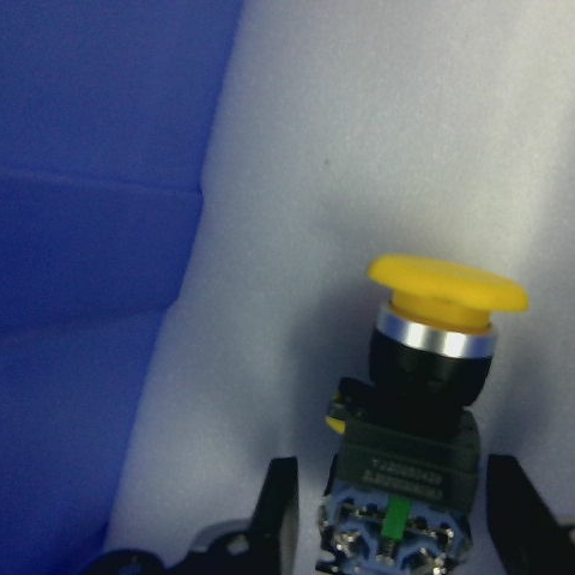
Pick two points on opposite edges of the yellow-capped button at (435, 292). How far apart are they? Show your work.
True span: about 3.2 cm
Endpoints: (368, 276), (509, 311)
Apparent span = sqrt((509 - 368)^2 + (311 - 276)^2) = 145 px
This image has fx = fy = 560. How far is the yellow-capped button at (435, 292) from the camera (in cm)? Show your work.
Distance = focal length * true span / apparent span = 560 * 3.2 / 145 = 12.4 cm
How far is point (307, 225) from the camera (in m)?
0.157
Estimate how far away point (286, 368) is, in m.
0.162
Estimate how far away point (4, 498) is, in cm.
11.6
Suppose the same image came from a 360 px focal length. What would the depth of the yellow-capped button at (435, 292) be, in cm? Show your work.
Distance = focal length * true span / apparent span = 360 * 3.2 / 145 = 7.9 cm
